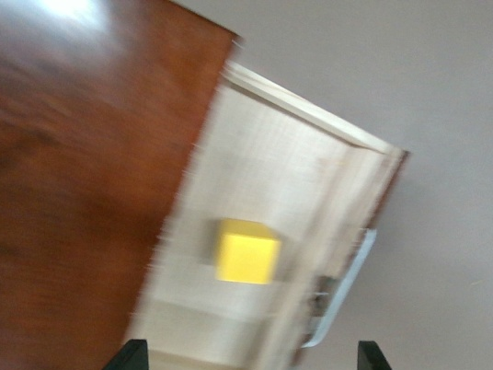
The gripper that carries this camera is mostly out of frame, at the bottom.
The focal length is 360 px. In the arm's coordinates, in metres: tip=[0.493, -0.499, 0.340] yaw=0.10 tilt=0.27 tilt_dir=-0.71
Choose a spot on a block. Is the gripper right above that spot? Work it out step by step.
Block: pixel (248, 255)
Going straight down, the gripper lands at: (227, 237)
Offset right in the image ≈ 0.019 m
Offset up in the image ≈ -0.020 m
Image right, in the arm's axes = (cos(yaw), sin(yaw)) = (cos(0.10), sin(0.10)) = (0.995, 0.100)
Image up, in the arm's axes = (-sin(yaw), cos(yaw)) = (-0.100, 0.995)
Move = offset right × image right + offset up × image up = 0.019 × (0.995, 0.100) + (-0.020) × (-0.100, 0.995) = (0.021, -0.018) m
New position = tip + move = (0.493, -0.499) + (0.021, -0.018) = (0.514, -0.517) m
Length of the move = √(0.021² + (-0.018)²) = 0.028 m
Lined up (within 0.02 m)? 0.028 ≥ 0.02, so no
